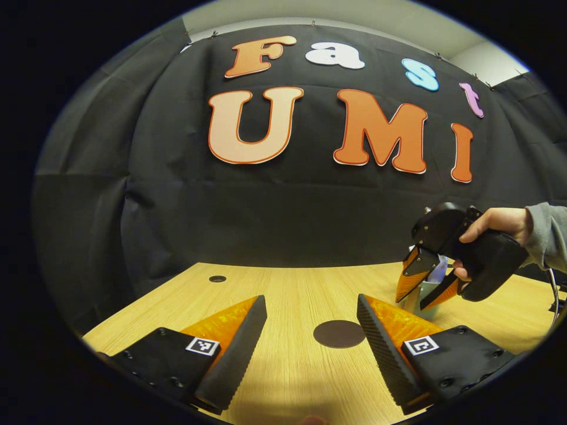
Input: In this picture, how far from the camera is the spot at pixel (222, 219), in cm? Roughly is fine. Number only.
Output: 63
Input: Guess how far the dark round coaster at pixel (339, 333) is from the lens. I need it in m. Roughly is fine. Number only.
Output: 0.28
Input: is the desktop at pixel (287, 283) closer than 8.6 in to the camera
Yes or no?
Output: no
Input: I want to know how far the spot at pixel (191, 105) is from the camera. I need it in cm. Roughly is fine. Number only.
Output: 54
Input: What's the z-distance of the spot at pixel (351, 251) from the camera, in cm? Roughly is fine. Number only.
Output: 64
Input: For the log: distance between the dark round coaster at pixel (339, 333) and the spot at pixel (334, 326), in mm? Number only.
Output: 26
